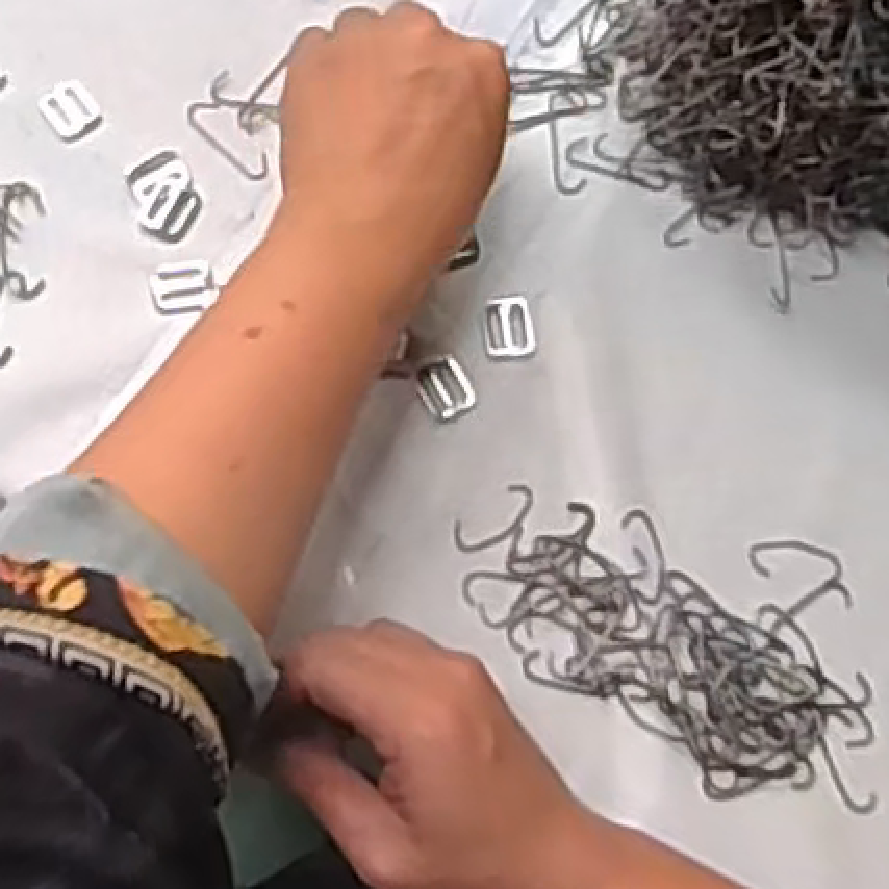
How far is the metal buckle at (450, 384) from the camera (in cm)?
50.4
